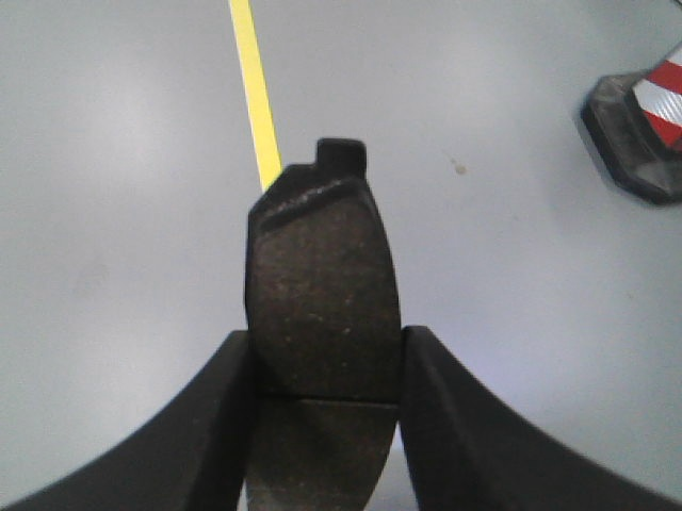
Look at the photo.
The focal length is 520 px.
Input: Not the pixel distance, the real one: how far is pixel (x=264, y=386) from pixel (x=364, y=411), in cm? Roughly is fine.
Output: 2cm
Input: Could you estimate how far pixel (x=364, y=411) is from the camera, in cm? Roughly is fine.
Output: 11cm
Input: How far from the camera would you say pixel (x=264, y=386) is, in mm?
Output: 112mm
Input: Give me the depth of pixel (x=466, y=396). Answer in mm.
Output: 85mm
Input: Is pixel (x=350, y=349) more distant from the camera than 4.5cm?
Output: Yes
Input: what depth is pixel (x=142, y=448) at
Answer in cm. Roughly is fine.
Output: 7cm
